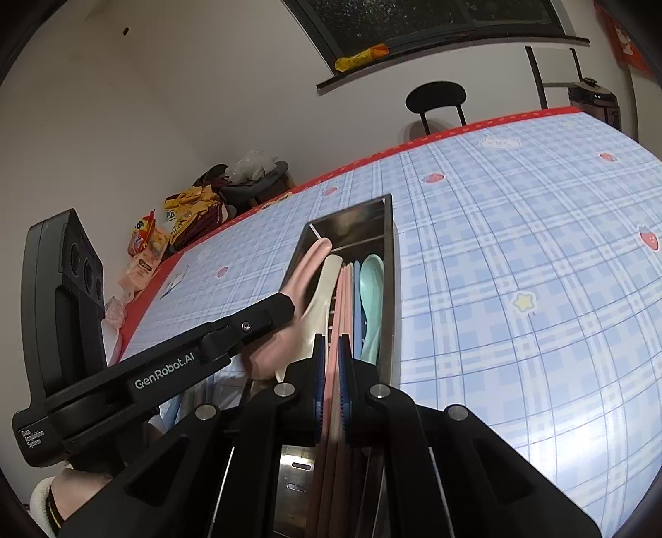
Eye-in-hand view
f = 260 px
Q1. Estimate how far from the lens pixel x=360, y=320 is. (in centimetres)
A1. 17.3 cm

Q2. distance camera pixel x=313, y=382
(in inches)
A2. 3.3 in

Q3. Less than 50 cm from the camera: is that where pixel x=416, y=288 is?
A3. yes

